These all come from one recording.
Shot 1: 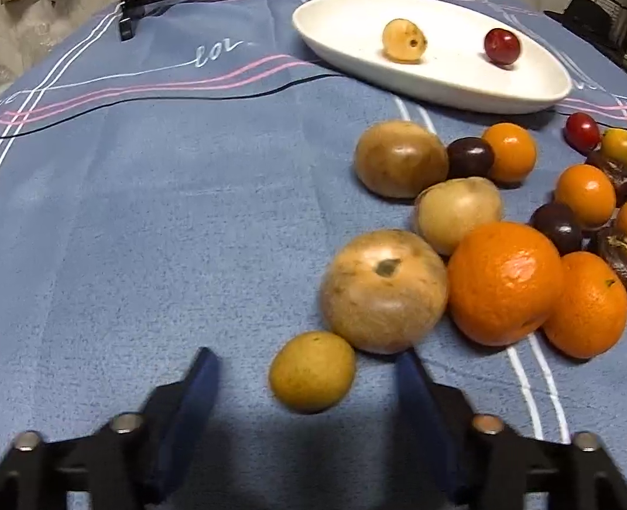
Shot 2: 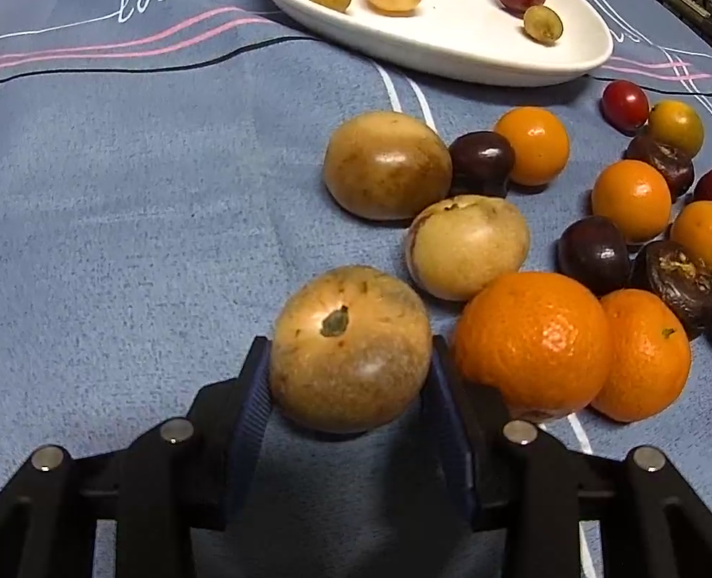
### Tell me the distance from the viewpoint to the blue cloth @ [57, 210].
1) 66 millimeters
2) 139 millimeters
2

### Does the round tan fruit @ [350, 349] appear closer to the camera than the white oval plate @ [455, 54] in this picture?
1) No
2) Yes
2

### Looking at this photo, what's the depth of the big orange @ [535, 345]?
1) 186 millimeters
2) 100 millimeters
2

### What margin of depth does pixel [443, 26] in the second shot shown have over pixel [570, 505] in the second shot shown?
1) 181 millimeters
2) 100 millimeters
1

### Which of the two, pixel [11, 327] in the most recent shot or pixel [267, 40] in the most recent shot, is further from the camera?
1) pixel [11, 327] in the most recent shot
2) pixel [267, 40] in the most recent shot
2

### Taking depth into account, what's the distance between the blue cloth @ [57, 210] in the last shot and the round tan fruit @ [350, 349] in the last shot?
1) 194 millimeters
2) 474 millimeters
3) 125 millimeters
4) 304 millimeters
3

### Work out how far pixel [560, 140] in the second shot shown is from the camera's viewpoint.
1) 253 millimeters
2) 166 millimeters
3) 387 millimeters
2

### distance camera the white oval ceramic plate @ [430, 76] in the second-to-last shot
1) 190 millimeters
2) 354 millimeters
1

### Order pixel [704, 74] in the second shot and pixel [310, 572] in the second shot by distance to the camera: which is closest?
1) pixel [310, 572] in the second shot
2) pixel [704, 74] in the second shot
1

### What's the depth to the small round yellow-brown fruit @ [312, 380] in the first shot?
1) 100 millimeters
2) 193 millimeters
1

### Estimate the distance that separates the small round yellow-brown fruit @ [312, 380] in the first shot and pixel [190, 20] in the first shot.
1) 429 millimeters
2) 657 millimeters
1

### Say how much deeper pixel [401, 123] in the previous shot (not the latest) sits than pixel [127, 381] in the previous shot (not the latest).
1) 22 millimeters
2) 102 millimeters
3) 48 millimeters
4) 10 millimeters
3

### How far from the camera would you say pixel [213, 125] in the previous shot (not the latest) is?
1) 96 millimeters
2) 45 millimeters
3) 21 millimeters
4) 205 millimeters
4

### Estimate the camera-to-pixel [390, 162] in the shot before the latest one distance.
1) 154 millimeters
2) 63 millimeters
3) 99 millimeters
1

